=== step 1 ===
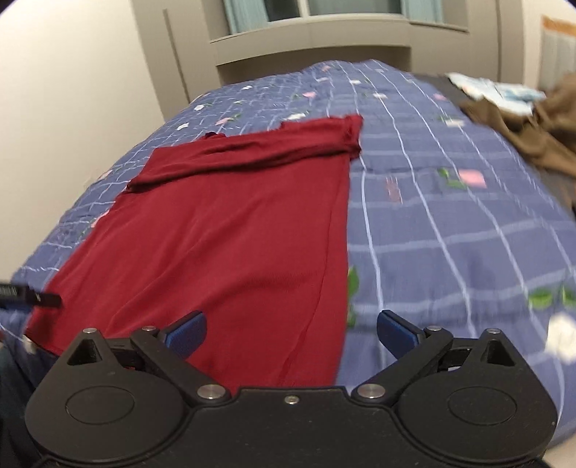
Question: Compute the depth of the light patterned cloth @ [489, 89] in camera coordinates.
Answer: 78.4 centimeters

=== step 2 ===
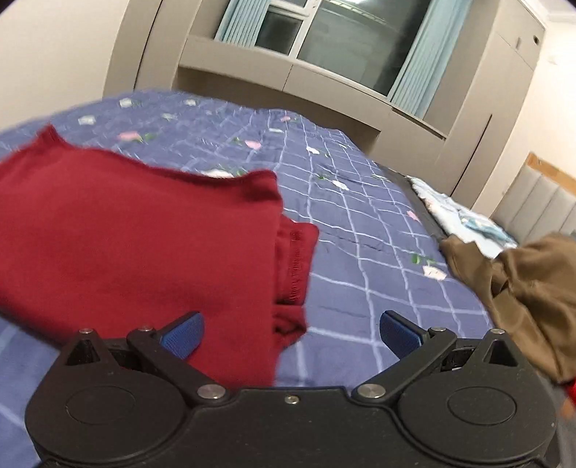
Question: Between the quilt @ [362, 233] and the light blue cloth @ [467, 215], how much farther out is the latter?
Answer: 51.1 centimeters

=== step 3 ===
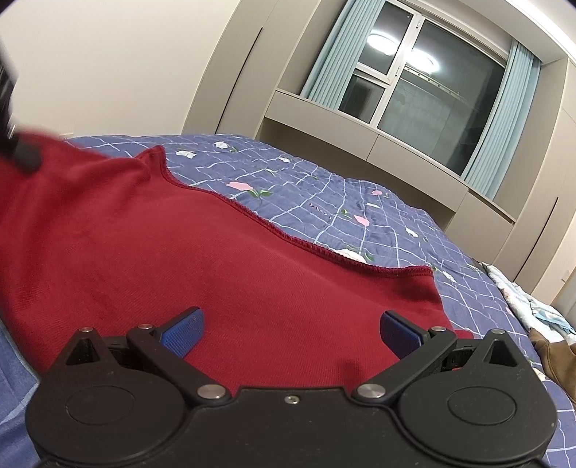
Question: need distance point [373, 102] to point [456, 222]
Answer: 117.8 centimeters

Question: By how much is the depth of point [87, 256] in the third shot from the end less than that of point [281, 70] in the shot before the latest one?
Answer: 110.0 centimeters

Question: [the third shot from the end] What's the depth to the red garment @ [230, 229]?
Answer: 26.9 centimeters

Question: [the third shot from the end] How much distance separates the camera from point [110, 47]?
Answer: 118.6 centimeters

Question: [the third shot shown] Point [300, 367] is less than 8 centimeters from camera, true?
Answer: no

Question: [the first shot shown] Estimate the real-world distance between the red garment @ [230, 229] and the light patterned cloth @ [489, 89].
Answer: 119.8 centimeters

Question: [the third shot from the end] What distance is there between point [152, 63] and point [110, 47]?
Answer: 42.0 centimeters

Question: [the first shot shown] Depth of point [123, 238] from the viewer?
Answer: 31.4 centimeters

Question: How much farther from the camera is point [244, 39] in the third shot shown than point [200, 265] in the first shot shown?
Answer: 121.4 centimeters

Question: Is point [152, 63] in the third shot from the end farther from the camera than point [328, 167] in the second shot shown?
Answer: yes

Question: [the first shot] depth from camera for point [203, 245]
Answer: 25.2 centimeters

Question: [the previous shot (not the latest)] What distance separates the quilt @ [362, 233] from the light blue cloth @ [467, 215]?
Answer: 78.4 centimeters

